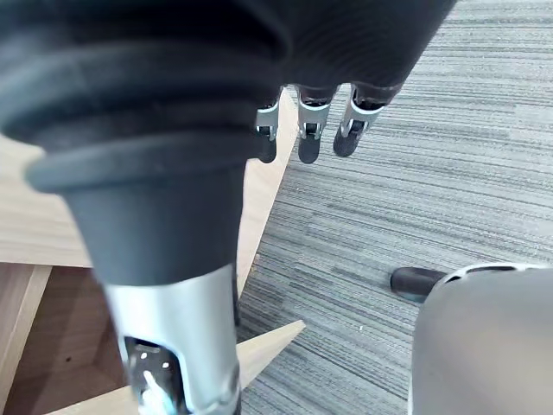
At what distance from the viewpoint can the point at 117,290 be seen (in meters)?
0.06

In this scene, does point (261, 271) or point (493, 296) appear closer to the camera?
point (493, 296)

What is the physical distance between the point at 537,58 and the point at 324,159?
0.49m

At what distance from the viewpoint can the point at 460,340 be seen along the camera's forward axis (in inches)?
5.69

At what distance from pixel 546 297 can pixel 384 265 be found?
0.46 meters

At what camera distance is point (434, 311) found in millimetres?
174

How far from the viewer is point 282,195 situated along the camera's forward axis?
71.0 cm

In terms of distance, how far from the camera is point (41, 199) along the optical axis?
0.25 metres

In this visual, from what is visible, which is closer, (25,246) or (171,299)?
(171,299)

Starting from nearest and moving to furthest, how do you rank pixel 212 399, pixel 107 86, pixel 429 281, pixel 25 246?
pixel 107 86 → pixel 212 399 → pixel 25 246 → pixel 429 281

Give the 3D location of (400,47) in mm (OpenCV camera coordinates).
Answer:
(33, -43, 66)

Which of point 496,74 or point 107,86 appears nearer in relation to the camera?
point 107,86

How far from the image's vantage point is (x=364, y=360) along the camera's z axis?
549 mm

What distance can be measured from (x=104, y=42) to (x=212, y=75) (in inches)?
0.63

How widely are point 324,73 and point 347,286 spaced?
582 millimetres

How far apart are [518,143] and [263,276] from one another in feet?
2.05

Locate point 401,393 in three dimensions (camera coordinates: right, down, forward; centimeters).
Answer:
(26.1, 34.6, 51.2)

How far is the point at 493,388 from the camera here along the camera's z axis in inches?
4.69

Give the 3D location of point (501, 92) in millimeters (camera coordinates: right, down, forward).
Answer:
(499, -271, 550)

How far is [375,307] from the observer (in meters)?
0.56

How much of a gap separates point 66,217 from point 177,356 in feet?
0.96

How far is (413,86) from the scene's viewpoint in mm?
626

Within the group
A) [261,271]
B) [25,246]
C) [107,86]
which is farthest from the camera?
[261,271]
